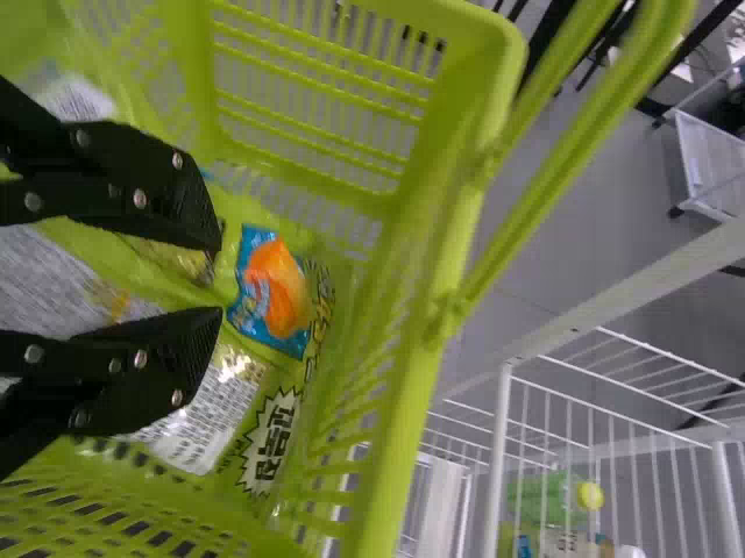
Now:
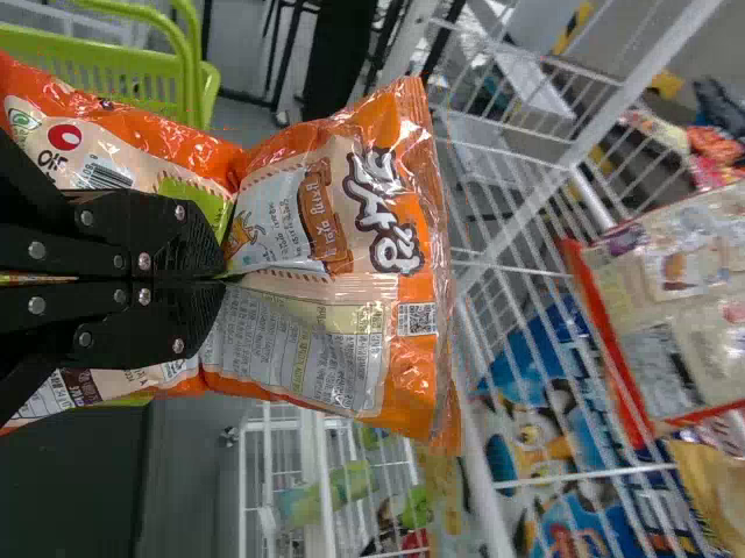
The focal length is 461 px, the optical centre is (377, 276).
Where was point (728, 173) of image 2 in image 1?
out of view
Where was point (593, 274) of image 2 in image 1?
out of view
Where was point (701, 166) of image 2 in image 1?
out of view
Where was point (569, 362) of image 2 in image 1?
out of view
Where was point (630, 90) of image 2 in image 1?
out of view
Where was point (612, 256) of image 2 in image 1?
out of view
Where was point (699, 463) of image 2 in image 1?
out of view
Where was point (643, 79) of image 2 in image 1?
out of view
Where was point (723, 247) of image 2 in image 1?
out of view
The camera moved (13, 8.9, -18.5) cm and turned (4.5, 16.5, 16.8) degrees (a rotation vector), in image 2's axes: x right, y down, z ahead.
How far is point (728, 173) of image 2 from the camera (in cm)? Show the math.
In image 1: out of view, so can't triangulate
Depth ≈ 117.7 cm
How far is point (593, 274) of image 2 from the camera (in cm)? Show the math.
In image 1: out of view, so can't triangulate
Depth ≈ 36.6 cm
